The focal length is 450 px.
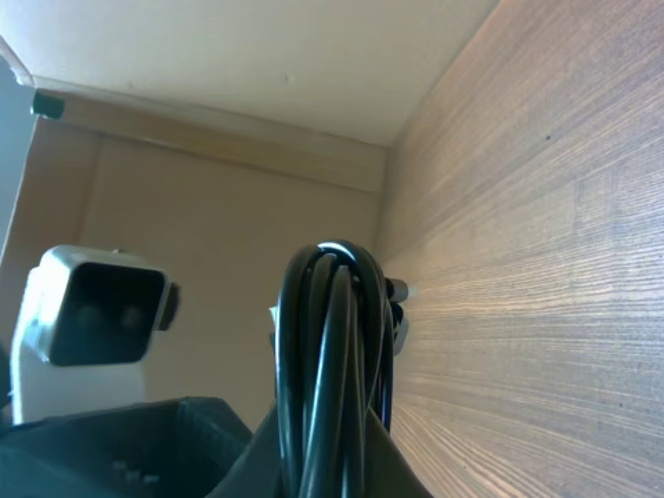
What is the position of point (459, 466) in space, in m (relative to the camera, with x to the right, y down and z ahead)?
(0.124, 0.211, 0.433)

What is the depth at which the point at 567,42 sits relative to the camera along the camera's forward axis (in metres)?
0.39

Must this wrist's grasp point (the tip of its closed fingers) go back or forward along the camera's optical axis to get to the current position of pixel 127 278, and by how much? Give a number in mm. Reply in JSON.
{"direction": "forward", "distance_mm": 80}

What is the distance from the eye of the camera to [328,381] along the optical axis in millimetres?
72

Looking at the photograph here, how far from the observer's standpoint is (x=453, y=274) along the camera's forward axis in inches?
20.96

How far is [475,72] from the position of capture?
1.884 feet

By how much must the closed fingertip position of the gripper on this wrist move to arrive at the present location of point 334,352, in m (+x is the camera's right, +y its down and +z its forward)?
(0.002, -0.017, -0.020)

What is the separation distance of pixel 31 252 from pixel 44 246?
0.094ft

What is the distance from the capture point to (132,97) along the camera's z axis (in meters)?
0.90

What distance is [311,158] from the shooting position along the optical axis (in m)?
0.95

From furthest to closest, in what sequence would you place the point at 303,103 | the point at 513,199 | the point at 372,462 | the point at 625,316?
the point at 303,103 → the point at 513,199 → the point at 625,316 → the point at 372,462

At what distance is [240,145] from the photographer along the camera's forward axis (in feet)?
3.08

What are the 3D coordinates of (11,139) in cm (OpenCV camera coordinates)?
(-122.6, -42.1, 168.1)

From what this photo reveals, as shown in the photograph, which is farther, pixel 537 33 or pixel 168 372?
pixel 168 372

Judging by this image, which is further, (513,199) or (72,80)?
(72,80)

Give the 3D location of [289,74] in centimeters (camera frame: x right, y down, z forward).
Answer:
(-7.2, -29.8, 76.1)

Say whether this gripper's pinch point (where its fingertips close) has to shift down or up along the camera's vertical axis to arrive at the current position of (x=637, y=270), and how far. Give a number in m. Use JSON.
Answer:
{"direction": "up", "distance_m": 0.022}

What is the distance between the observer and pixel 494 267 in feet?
1.44

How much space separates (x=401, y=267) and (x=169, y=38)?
527 millimetres

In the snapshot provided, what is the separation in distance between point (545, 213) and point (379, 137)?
591 mm

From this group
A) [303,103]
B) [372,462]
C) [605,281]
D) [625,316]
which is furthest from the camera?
[303,103]

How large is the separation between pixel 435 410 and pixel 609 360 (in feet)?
0.87

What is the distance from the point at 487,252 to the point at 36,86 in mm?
953

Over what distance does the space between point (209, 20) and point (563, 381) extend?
65.4 cm

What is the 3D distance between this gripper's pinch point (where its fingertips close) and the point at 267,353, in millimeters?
815

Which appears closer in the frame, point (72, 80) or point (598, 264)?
point (598, 264)

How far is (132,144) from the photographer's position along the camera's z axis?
0.92m
